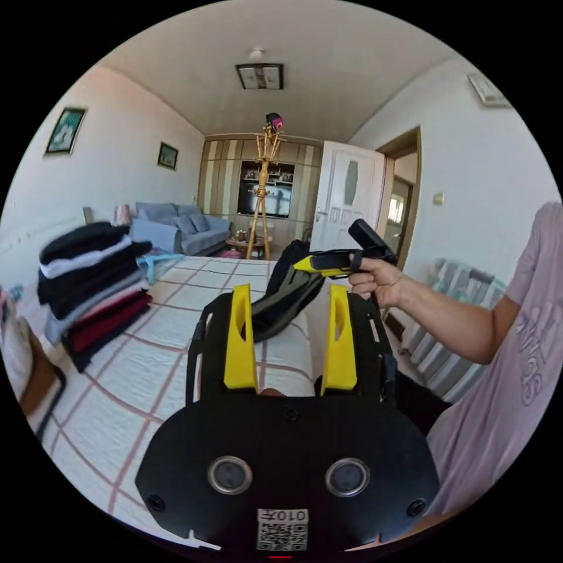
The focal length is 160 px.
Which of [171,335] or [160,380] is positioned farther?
[171,335]

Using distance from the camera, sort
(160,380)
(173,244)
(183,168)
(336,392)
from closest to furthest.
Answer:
1. (336,392)
2. (160,380)
3. (173,244)
4. (183,168)

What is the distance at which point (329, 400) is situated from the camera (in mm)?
50

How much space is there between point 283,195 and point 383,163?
9.445 feet

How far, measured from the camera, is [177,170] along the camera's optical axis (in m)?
2.89

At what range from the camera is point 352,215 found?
8.477ft

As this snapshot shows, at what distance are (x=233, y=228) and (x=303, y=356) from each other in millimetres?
4619

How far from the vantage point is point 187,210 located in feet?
10.88

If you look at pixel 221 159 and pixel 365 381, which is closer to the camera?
pixel 365 381

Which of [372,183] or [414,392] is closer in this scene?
[414,392]

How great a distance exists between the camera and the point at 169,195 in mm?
2880

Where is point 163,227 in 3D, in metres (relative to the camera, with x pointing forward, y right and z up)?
(1.909, -1.737, 0.852)

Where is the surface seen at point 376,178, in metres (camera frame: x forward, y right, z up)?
(2.248, 1.640, 1.912)

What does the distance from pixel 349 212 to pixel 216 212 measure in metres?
3.74

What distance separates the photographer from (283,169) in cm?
402.9

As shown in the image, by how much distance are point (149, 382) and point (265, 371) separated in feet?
1.11

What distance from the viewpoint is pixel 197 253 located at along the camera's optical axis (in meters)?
2.70

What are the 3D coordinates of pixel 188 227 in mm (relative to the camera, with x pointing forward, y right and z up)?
(3033, -2041, 1259)

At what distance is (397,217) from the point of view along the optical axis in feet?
11.89

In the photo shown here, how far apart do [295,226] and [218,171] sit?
2.90m

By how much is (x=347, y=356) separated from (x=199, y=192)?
18.492 ft

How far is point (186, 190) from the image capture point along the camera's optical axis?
3.48 meters

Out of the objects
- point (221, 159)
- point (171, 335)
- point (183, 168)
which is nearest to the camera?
point (171, 335)
